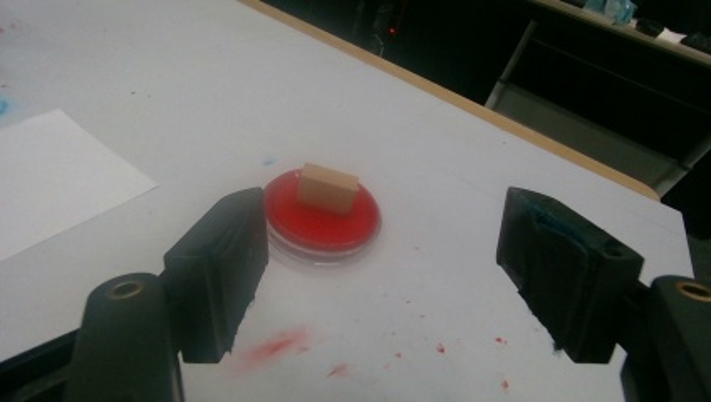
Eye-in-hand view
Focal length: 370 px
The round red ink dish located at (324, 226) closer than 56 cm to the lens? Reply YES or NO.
YES.

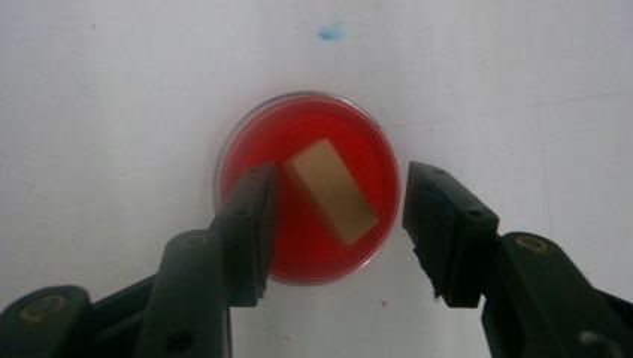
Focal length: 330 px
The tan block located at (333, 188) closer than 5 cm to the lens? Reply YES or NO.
NO.

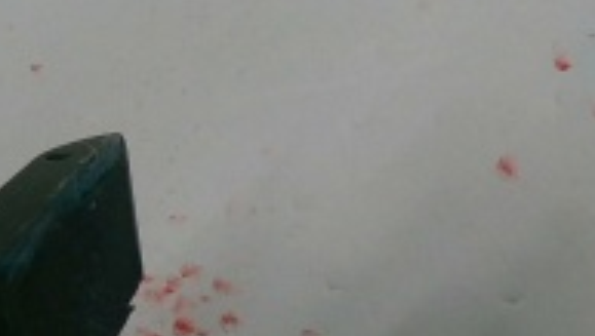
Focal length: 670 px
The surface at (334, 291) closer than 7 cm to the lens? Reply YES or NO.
NO.

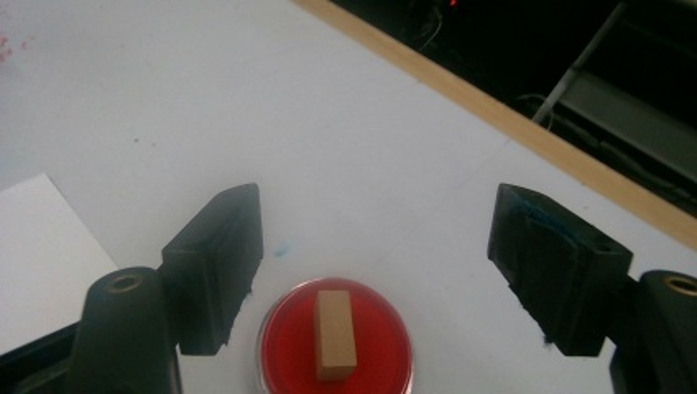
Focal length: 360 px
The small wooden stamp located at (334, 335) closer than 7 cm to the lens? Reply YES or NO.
NO.

